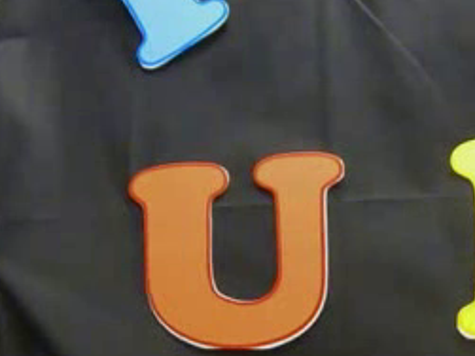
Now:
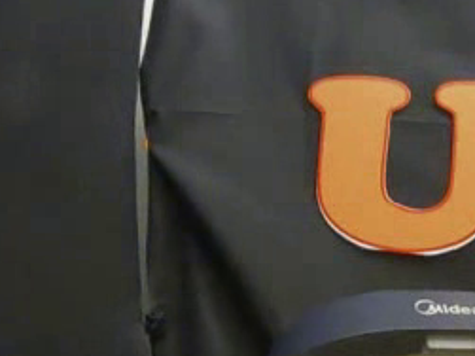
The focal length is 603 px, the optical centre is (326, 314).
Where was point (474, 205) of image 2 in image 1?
[306, 289]
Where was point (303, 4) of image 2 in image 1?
[120, 91]
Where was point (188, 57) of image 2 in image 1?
[13, 162]
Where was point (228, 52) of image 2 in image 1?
[52, 150]
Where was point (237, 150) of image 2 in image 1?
[68, 252]
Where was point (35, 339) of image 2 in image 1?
out of view
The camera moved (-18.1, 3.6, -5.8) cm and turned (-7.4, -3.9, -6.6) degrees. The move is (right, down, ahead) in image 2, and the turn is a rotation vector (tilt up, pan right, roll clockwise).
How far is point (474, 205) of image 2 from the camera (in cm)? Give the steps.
Same point in image 1: (306, 289)
Lens distortion: too large to triangulate
Estimated depth ≈ 86.7 cm
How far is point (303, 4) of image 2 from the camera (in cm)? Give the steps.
Same point in image 1: (120, 91)
Lens distortion: too large to triangulate
Estimated depth ≈ 88.5 cm
